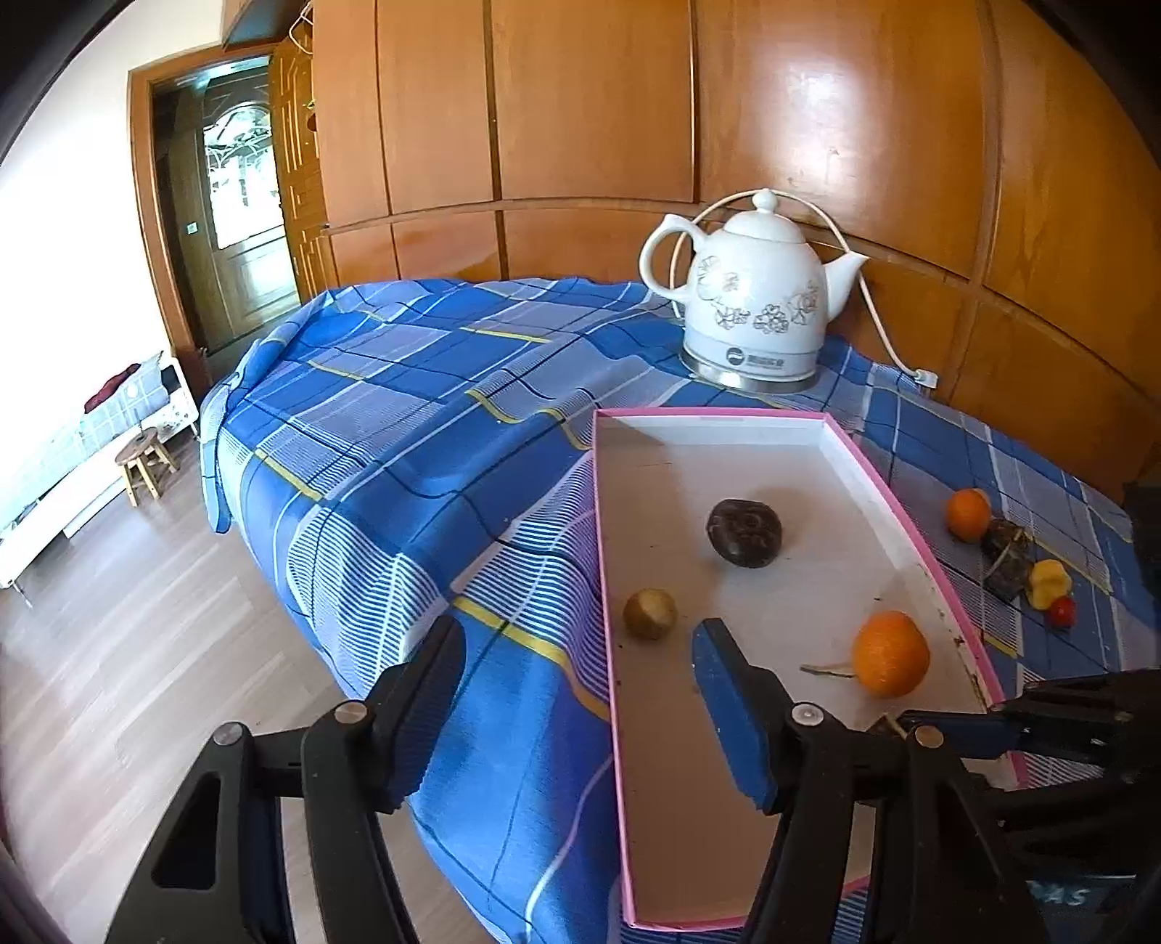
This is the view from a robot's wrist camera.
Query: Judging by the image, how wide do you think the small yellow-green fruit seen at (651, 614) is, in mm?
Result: 25 millimeters
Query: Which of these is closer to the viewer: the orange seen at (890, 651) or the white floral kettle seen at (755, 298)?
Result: the orange
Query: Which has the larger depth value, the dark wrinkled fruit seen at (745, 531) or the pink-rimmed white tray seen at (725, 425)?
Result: the pink-rimmed white tray
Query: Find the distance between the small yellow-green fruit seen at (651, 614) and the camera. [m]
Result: 0.189 meters
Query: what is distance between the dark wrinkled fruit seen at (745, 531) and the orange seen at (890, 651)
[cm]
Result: 9.7 centimeters
